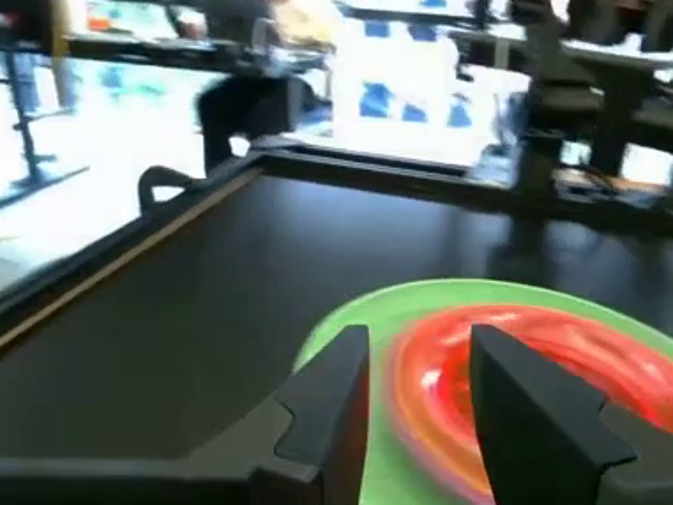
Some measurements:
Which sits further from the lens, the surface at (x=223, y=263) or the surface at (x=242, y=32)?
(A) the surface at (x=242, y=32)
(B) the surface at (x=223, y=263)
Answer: A
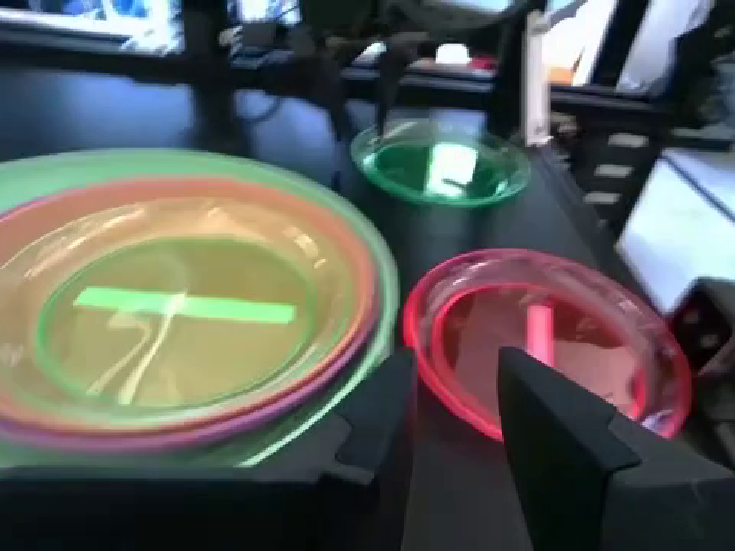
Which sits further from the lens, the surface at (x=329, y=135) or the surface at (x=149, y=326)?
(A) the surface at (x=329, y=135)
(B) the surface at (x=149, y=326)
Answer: A
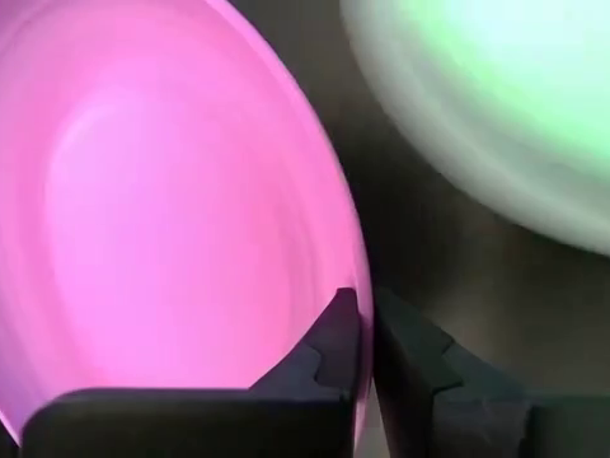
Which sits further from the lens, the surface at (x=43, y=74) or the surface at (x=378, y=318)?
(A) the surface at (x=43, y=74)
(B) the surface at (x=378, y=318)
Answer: A
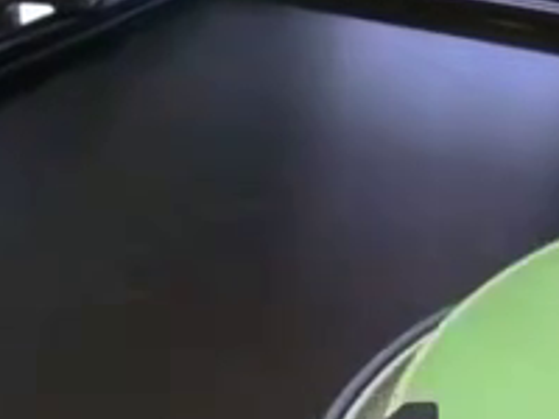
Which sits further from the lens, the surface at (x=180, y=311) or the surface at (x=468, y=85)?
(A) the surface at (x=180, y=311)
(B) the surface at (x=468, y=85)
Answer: B
